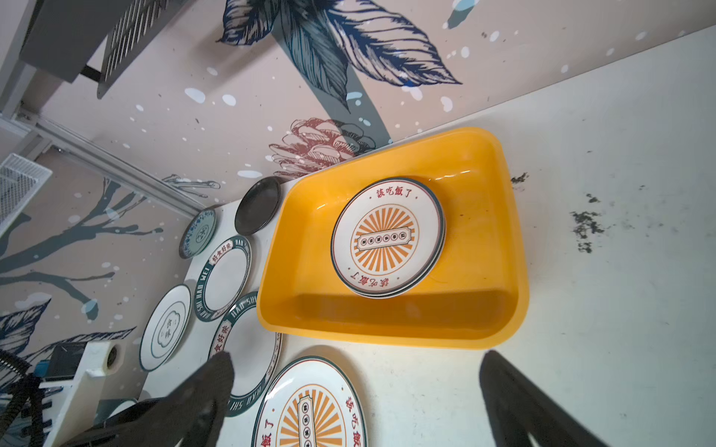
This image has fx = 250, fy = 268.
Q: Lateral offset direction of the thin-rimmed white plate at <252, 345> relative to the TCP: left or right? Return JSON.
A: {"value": "left"}
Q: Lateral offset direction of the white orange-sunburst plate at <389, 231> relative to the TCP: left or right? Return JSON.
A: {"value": "right"}
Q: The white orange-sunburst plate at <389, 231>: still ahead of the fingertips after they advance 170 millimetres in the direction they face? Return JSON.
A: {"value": true}
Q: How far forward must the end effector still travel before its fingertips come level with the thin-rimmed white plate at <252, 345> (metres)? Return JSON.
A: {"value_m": 0.245}
